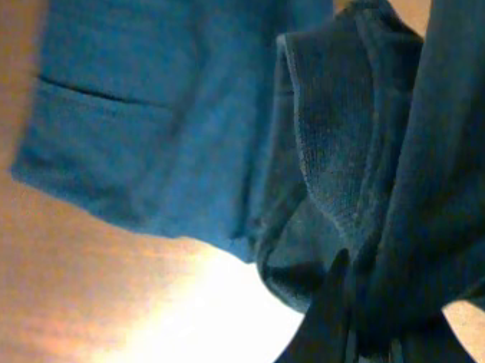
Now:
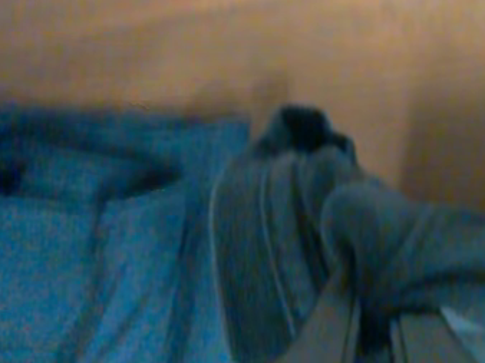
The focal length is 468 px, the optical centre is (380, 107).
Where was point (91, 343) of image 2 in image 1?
[196, 102]
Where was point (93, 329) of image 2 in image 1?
[197, 91]
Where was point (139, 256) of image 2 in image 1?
[231, 35]
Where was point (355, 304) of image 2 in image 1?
on the gripper
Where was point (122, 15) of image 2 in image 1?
out of view
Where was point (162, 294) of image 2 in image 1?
[250, 70]
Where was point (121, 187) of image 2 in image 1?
out of view
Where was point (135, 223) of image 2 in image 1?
[226, 5]
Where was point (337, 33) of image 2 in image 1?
out of view
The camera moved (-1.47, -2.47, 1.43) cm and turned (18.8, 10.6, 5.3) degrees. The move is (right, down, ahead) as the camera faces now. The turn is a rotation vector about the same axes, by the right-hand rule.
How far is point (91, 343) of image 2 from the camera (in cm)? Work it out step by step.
In image 1: (196, 102)
Lens distortion: too large to triangulate
Estimated depth ≈ 26.8 cm
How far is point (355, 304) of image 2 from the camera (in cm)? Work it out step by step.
In image 1: it moves with the camera, so can't triangulate
Estimated depth ≈ 7.0 cm
